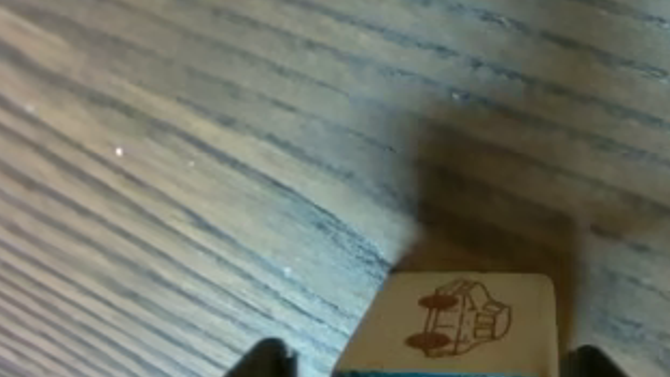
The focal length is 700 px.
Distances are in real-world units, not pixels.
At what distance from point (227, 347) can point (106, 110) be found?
0.051 metres

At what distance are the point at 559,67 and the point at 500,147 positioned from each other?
0.016 metres

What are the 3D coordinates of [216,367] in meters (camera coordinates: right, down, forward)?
(-0.022, 0.035, 0.147)

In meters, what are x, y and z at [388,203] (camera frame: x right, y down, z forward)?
(0.010, 0.003, 0.122)

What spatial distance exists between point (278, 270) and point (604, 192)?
61 mm

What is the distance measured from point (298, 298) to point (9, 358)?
2.73 inches

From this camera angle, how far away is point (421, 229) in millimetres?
122

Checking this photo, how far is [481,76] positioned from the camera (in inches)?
4.30

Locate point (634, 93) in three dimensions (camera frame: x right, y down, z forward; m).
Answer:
(0.046, -0.015, 0.102)

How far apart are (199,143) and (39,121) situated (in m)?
0.033

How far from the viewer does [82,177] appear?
141mm

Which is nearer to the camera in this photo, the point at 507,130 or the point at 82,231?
the point at 507,130

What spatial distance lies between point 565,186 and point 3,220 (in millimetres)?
110

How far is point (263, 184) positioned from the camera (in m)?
0.129

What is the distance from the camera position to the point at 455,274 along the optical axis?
121mm

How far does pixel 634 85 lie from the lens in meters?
0.102

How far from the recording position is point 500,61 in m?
0.108

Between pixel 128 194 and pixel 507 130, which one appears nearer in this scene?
pixel 507 130

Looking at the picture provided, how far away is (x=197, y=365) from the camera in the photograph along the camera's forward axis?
0.148 metres

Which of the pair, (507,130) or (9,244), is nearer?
(507,130)

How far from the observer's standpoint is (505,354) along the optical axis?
0.097 metres
